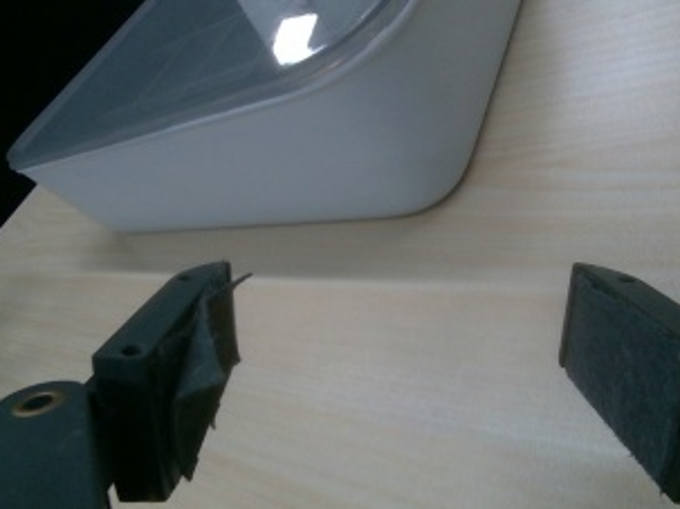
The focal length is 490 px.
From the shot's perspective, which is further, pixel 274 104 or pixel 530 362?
pixel 274 104

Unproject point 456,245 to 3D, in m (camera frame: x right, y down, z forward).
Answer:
(0.049, -0.004, 0.204)

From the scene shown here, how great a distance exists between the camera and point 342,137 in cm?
19.5

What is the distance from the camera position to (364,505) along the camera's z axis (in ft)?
0.526

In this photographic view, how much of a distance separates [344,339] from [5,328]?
308mm

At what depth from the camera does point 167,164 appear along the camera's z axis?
259 millimetres

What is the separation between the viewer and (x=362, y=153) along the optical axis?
199 millimetres

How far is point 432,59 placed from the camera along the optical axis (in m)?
0.178

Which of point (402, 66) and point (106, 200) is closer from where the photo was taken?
point (402, 66)

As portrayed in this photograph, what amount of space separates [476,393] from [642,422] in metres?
0.091

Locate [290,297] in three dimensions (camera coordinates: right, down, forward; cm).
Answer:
(-2.4, 2.1, 23.7)

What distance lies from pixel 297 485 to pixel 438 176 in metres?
0.135

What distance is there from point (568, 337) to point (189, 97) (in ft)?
0.601

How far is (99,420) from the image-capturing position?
0.068 metres

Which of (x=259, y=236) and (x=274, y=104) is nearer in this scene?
(x=274, y=104)

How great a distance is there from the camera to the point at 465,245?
0.663 feet

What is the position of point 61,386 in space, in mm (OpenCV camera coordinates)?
(-39, 18, 69)

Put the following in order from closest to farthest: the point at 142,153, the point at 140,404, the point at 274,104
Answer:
the point at 140,404, the point at 274,104, the point at 142,153

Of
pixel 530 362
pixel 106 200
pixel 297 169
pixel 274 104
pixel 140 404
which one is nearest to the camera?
pixel 140 404

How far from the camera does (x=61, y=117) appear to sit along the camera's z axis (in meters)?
0.332

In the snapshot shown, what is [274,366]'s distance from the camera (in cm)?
21.6

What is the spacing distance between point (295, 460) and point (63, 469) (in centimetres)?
14.1
